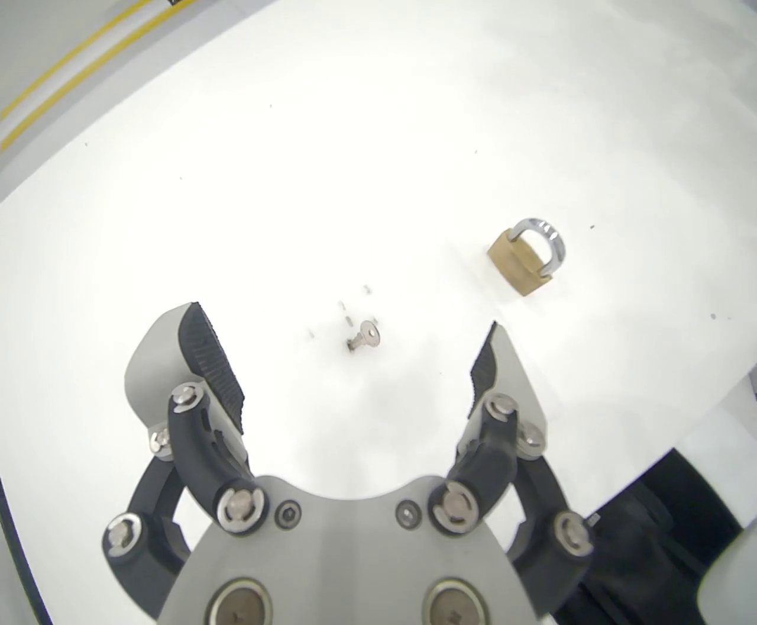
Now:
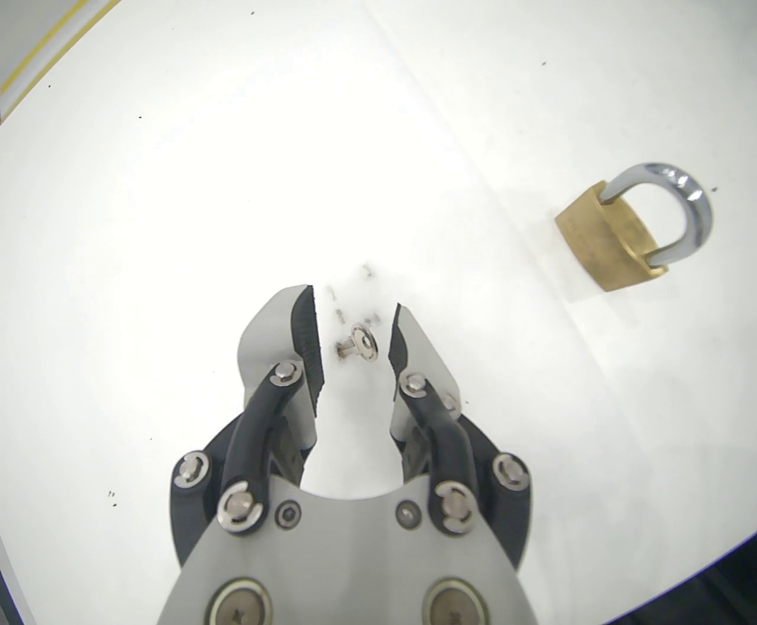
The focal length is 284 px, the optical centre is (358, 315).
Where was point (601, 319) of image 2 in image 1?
[522, 314]
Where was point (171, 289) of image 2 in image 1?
[214, 309]
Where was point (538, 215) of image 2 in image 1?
[477, 250]
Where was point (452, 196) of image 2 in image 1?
[420, 239]
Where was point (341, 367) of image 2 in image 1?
[352, 357]
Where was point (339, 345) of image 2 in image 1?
[349, 341]
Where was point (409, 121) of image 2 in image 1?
[389, 191]
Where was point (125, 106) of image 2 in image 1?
[165, 169]
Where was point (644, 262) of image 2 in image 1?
[537, 274]
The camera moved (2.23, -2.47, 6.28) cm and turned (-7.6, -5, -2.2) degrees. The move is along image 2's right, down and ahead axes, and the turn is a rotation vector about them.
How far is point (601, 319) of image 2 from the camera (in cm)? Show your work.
Match in image 1: (522, 314)
Lens distortion: too large to triangulate
Estimated depth ≈ 13.2 cm
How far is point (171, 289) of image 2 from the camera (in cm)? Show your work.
Match in image 1: (214, 309)
Lens distortion: small
Corrected for the turn = (214, 309) rotated by (7.6, 5, 2.2) degrees = (243, 267)
Disparity in x = 243 - 171 = 72 px
Pixels from centre = 243 - 358 = -115 px
Depth = (focal length * move right - pixels from centre * move ahead) / disparity = (284 * 2.23 - (-115) * 6.28) / 72 = (633.32 - (-722.2)) / 72 = 1355.52 / 72 = 18.8 cm
